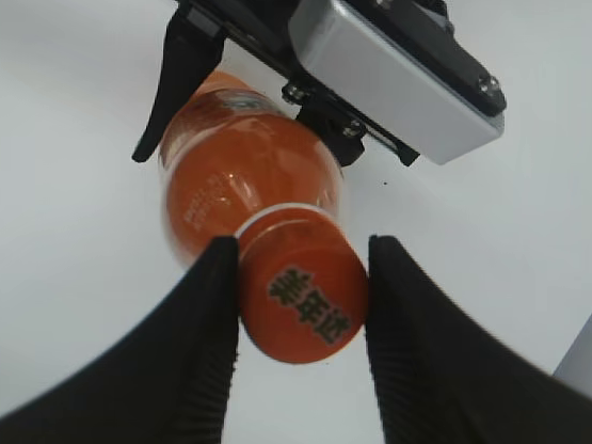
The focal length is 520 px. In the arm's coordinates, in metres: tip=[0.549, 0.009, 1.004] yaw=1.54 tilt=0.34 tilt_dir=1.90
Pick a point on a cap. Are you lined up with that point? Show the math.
Cap: at (303, 296)
Where the gripper would land: (305, 279)
Offset right in the picture ≈ -0.004 m
Offset up in the picture ≈ 0.002 m
Picture right, in the arm's axes = (cos(yaw), sin(yaw)) = (cos(1.54), sin(1.54)) = (0.031, 1.000)
Picture up, in the arm's axes = (-sin(yaw), cos(yaw)) = (-1.000, 0.031)
Move = offset right × picture right + offset up × picture up = -0.004 × (0.031, 1.000) + 0.002 × (-1.000, 0.031) = (-0.002, -0.004) m
New position = tip + move = (0.549, 0.009) + (-0.002, -0.004) = (0.547, 0.005) m
Distance to move = √((-0.002)² + (-0.004)²) = 0.004 m
Lined up (within 0.02 m)? 0.004 < 0.02, so yes
